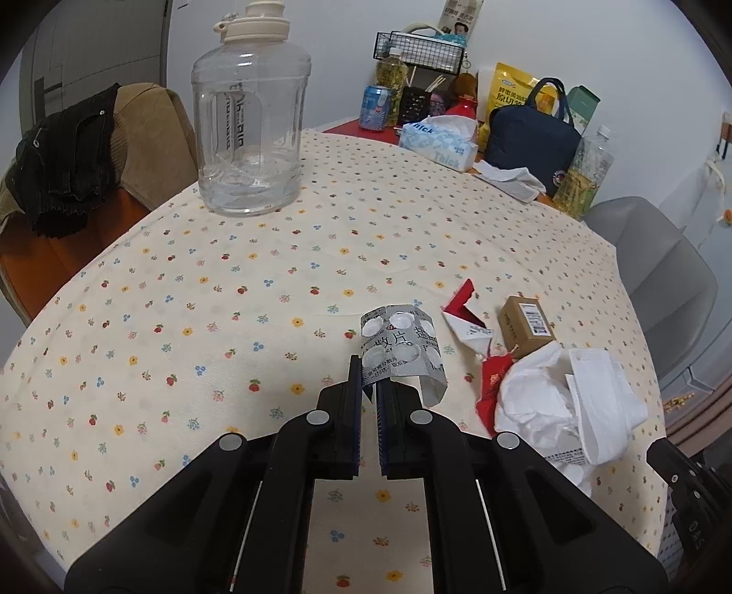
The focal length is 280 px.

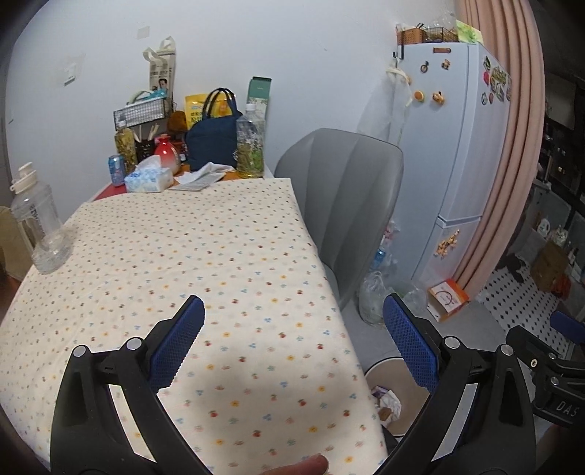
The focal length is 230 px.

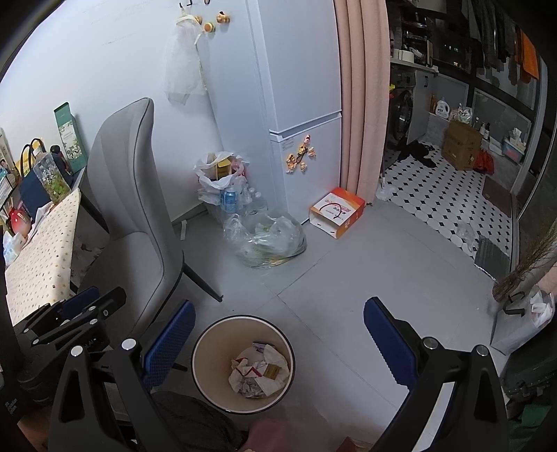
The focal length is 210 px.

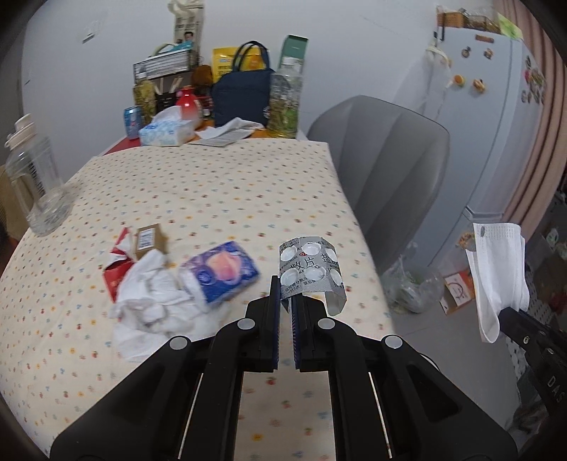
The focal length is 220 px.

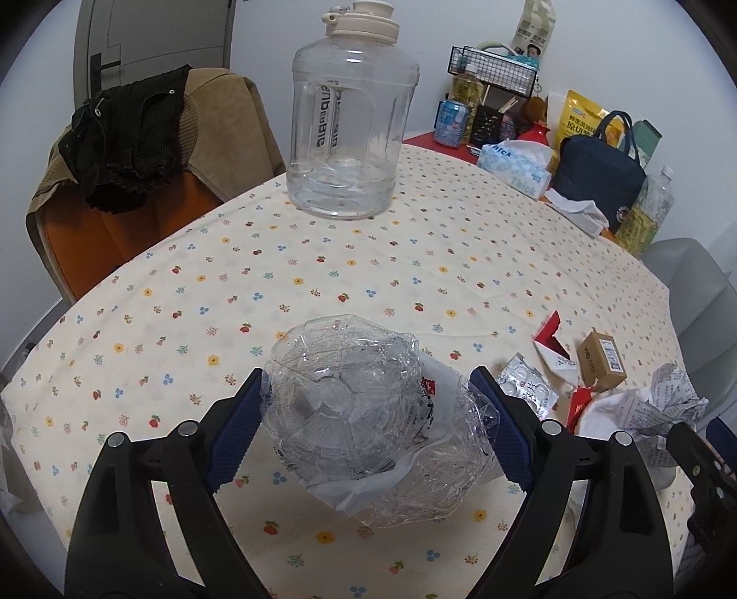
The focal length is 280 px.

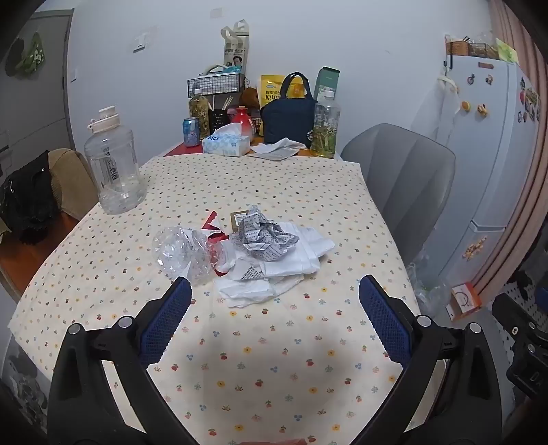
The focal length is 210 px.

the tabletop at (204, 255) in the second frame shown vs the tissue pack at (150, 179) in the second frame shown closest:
the tabletop
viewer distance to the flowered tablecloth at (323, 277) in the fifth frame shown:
21.8 centimeters
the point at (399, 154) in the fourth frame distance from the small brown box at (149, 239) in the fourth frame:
61.8 centimeters
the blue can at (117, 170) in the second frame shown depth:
59.0 centimeters
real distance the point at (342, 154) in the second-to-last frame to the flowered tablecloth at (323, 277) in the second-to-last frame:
11.9 centimeters
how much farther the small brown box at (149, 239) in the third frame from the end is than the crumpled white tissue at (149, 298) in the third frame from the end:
5.4 centimeters
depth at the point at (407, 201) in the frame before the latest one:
33.2 centimeters
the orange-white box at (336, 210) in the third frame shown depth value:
112.1 centimeters
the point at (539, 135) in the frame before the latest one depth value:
47.6 centimeters
